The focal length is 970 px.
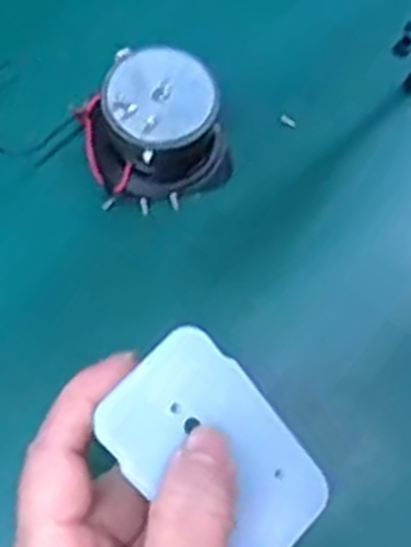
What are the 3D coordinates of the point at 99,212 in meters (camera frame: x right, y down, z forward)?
(-0.042, -0.024, 0.381)

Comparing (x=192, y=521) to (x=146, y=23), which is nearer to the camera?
(x=192, y=521)

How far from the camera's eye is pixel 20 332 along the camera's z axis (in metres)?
0.364

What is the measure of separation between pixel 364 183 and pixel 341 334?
0.064m

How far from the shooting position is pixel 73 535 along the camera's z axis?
0.857 ft

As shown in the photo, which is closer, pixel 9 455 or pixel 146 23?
pixel 9 455

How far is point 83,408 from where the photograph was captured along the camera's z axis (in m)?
0.276

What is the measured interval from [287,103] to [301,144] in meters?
0.018

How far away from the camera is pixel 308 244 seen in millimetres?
388

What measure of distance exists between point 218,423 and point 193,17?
0.702 ft

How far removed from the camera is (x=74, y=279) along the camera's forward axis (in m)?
0.371

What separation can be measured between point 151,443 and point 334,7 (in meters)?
0.238

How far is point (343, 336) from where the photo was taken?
0.378 m

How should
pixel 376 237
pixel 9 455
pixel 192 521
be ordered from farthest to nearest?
1. pixel 376 237
2. pixel 9 455
3. pixel 192 521

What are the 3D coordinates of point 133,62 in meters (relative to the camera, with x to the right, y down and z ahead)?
(-0.028, -0.080, 0.371)

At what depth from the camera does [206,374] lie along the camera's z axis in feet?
0.914

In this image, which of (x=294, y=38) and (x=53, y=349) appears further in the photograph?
(x=294, y=38)

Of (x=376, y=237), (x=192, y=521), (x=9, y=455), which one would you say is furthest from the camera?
(x=376, y=237)

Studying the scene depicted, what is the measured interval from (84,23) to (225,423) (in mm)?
218

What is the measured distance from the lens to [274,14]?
16.73 inches

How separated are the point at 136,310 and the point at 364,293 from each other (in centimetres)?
9.0

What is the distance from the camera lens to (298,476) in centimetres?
28.2

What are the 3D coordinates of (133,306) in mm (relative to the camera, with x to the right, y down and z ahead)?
(-28, 13, 373)
